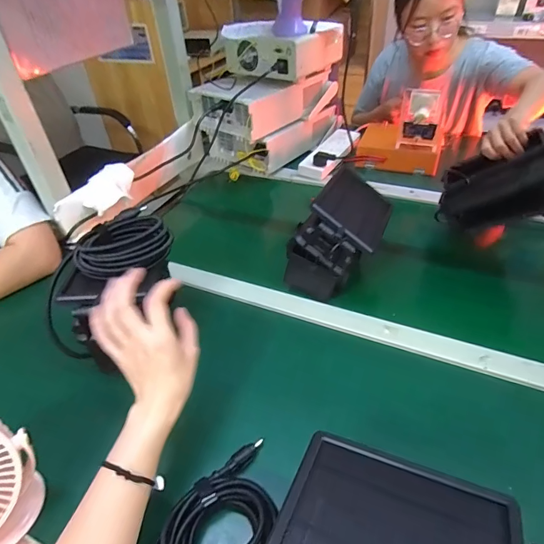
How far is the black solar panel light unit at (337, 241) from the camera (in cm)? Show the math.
Opposite edges: (373, 189), (290, 289)
Real size ≈ 22.1 cm
Apparent size = √((373 − 290)² + (289 − 189)²) = 130 px
Focal length ≈ 390 px
Distance = focal length × real size ÷ apparent size = 390 × 22.1 ÷ 130 = 66.3 cm
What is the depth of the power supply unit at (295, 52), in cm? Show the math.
Opposite edges: (224, 51), (343, 51)
Real size ≈ 30.7 cm
Apparent size = 343 − 224 = 119 px
Distance = focal length × real size ÷ apparent size = 390 × 30.7 ÷ 119 = 100.6 cm
